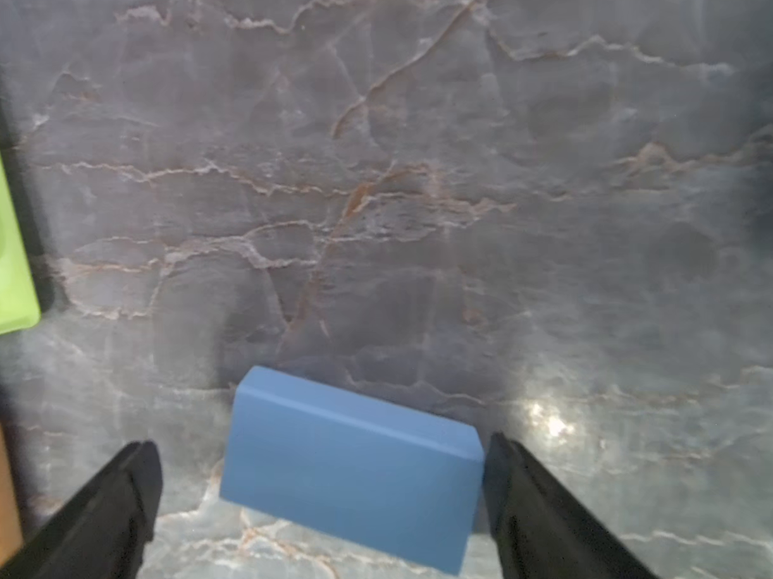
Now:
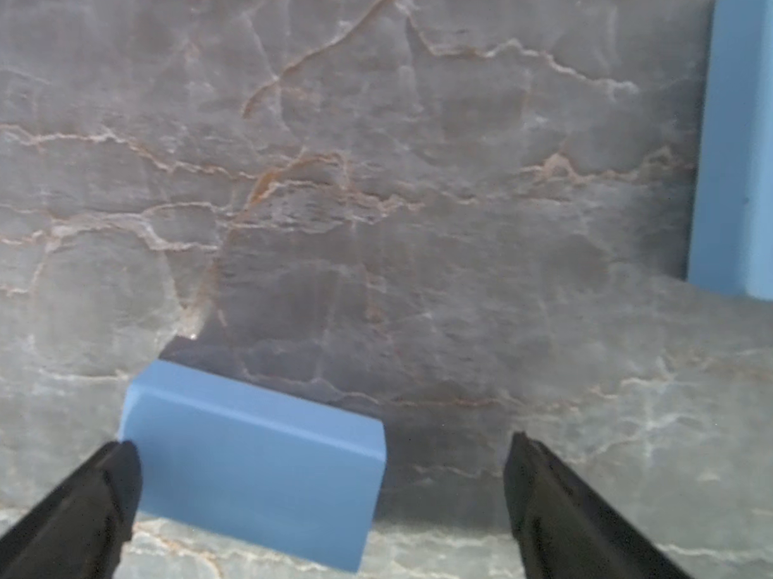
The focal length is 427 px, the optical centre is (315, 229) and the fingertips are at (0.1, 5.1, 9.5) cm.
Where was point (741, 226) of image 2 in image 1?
out of view
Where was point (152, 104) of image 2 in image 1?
[249, 135]
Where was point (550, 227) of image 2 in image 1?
[650, 216]
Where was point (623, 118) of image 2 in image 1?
[720, 100]
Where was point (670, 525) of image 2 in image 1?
out of view
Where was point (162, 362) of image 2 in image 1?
[261, 369]
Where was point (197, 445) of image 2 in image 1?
[292, 448]
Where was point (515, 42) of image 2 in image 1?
[597, 38]
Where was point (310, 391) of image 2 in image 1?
[414, 395]
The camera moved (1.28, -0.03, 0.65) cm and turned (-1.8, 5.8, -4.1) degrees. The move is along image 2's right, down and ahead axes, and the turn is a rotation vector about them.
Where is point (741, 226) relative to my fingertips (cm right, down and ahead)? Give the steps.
Same point in image 1: out of view, so can't triangulate
Estimated depth: about 8.7 cm
Right of the camera = (x - centre x) * depth / focal length = (741 - 315) * 8.7 / 427 = 8.7 cm
Down from the camera = (y - centre y) * depth / focal length = (226 - 229) * 8.7 / 427 = -0.1 cm
From the fingertips = (right, down, depth) - fingertips = (8.7, -0.1, 8.7) - (0.1, 5.1, 9.5) = (8.6, -5.2, -0.8) cm
Would closing now pinch that exact spot? no
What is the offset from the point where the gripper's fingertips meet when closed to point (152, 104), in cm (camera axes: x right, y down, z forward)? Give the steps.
Same point in image 1: (249, 135)
Lens distortion: small
With the camera's turn undone = (249, 135) rotated by (1.8, -5.8, 4.1) degrees = (211, 113)
Disparity in x = 211 - 152 = 59 px
Pixels from centre = 211 - 315 = -104 px
Depth = (focal length * move right - pixels from centre * move ahead) / disparity = (427 * 1.28 - (-104) * 0.65) / 59 = (546.56 - (-67.6)) / 59 = 614.16 / 59 = 10.4 cm
Right of the camera = (x - centre x) * depth / focal length = (152 - 315) * 10.4 / 427 = -4.0 cm
Down from the camera = (y - centre y) * depth / focal length = (104 - 229) * 10.4 / 427 = -3.0 cm
From the fingertips = (right, down, depth) - fingertips = (-4.0, -3.0, 10.4) - (0.1, 5.1, 9.5) = (-4.1, -8.1, 0.9) cm
Would closing now pinch that exact spot? no
